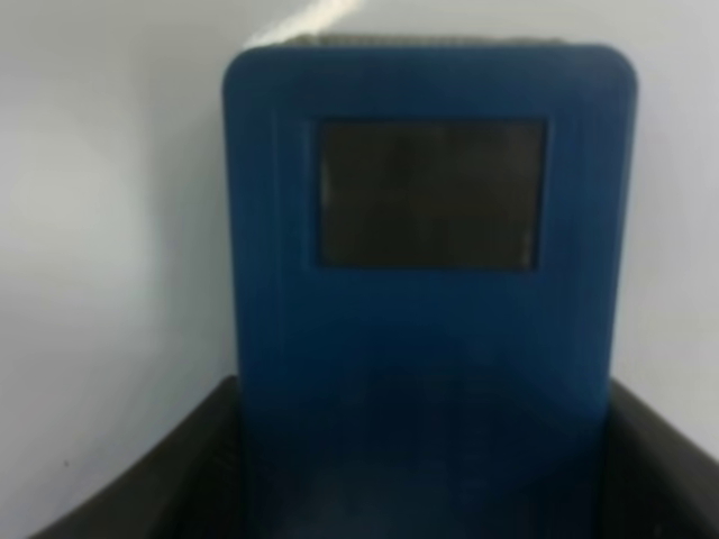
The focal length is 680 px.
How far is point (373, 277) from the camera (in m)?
0.106
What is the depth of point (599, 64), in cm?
9.7
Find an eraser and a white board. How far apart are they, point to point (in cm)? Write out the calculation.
Eraser: pixel (427, 282), depth ≈ 10.5 cm
White board: pixel (102, 225), depth ≈ 15.7 cm
Difference across the image ≈ 7.1 cm
Depth difference = 15.7 − 10.5 = 5.2 cm
Distance = √(difference across the image² + depth difference²) = √(7.1² + 5.2²) = 8.8 cm
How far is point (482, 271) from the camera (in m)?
0.105
